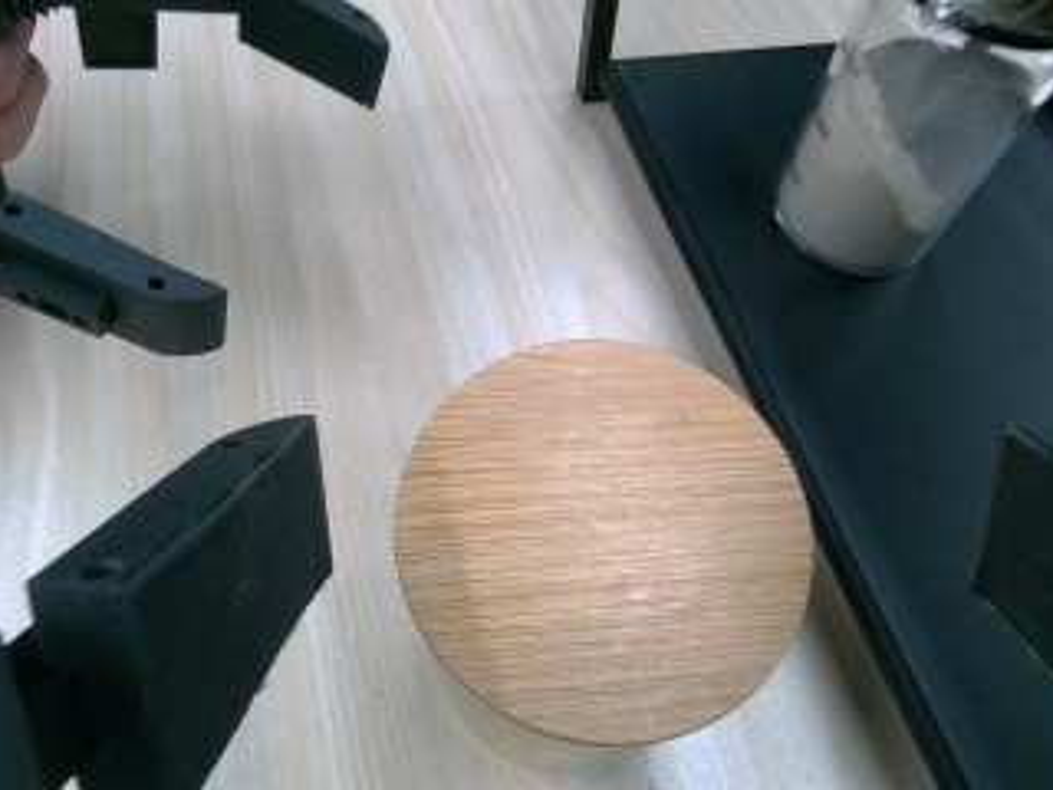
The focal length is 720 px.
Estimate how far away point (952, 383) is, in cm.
33.5
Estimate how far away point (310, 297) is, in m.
0.329
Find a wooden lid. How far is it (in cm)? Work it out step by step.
Pixel: (610, 541)
Edge pixels: (399, 544), (811, 544)
Apparent span = 811 - 399 = 412 px
Physical span: about 11.3 cm
Distance = focal length * physical span / apparent span = 720 * 11.3 / 412 = 19.7 cm
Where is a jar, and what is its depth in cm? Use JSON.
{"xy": [949, 67], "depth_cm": 27.5}
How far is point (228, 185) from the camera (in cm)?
35.6
